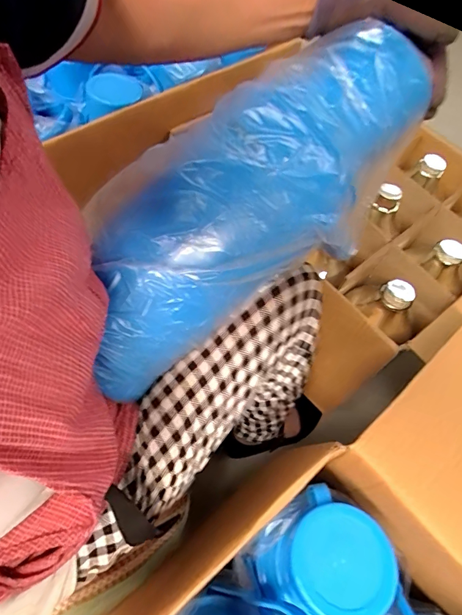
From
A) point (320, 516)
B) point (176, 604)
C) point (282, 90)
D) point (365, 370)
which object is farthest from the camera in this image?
point (365, 370)

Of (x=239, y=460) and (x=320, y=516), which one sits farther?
(x=239, y=460)

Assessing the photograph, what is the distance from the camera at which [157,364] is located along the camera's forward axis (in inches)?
14.67

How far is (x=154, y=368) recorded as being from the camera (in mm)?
376

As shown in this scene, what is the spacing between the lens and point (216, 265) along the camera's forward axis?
1.082 feet

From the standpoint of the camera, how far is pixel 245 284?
0.36 metres

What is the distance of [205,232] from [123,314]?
0.10m

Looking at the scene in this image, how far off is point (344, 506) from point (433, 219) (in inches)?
20.39

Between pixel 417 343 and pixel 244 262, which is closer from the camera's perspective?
pixel 244 262

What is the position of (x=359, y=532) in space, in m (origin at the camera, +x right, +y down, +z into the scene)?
(0.127, 0.223, 0.383)

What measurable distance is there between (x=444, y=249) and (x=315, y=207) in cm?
40.5

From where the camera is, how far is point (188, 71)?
0.68 m

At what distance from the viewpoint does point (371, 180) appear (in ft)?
1.26

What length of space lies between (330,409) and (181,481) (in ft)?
1.16

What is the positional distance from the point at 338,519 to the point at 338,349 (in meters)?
0.25

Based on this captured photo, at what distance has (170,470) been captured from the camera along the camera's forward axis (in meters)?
0.39

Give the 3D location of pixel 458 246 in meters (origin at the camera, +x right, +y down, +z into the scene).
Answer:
(0.353, -0.094, 0.602)

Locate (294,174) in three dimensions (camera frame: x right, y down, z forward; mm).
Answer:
(52, -107, 313)

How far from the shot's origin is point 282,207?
0.32 m

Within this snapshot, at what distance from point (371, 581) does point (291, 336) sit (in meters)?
0.24

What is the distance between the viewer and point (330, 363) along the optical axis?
1.974 feet

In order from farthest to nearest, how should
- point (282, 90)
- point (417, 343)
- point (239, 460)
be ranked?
point (239, 460) → point (417, 343) → point (282, 90)

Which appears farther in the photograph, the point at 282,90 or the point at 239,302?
the point at 239,302
